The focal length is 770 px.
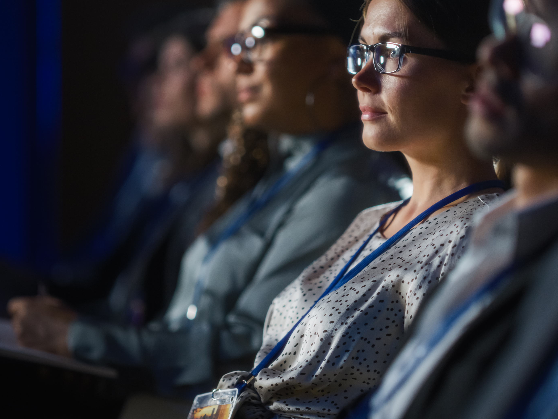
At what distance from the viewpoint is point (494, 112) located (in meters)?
0.74

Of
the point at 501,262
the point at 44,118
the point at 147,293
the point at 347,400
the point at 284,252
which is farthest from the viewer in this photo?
the point at 44,118

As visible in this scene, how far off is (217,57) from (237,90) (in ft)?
2.64

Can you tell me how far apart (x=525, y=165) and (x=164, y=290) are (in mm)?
2065

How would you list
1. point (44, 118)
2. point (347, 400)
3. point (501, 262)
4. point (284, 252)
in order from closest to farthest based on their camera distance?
point (501, 262)
point (347, 400)
point (284, 252)
point (44, 118)

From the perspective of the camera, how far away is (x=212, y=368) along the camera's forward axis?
160 centimetres

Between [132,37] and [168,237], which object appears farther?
[132,37]

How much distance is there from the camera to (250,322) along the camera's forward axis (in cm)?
158

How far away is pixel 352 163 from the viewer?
1726mm

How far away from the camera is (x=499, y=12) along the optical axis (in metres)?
0.79

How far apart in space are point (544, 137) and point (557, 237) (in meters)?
0.10

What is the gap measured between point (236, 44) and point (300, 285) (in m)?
0.84

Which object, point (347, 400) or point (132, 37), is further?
point (132, 37)

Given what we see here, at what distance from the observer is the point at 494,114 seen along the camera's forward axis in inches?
29.0

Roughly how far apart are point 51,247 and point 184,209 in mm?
2237

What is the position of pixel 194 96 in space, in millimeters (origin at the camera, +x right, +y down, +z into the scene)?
(-410, -548, 3731)

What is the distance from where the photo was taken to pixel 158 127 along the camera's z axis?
4.20 meters

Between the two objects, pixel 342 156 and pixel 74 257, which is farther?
pixel 74 257

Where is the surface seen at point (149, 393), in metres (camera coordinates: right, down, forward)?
(-0.29, 0.40, 1.71)

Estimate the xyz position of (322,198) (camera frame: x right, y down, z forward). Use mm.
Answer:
(92, -24, 1648)

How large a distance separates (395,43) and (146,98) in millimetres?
3424

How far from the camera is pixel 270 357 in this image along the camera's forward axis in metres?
1.20

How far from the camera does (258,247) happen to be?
69.5 inches
